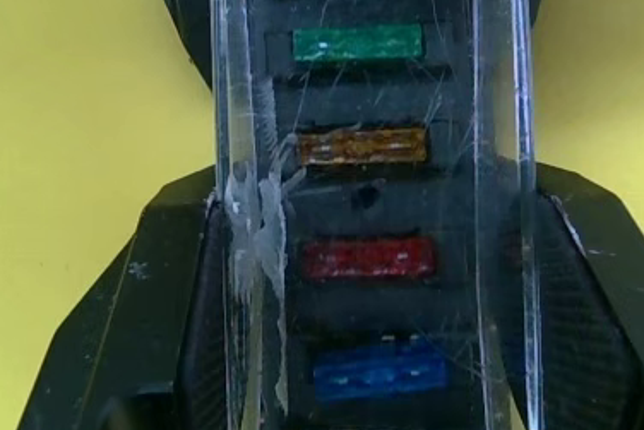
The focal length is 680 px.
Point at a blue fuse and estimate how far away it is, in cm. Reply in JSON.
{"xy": [382, 370], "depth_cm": 8.9}
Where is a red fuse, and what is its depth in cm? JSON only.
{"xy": [387, 256], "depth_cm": 9.0}
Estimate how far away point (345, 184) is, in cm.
9.1
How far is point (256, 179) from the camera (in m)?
0.09
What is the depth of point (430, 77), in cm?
9.2
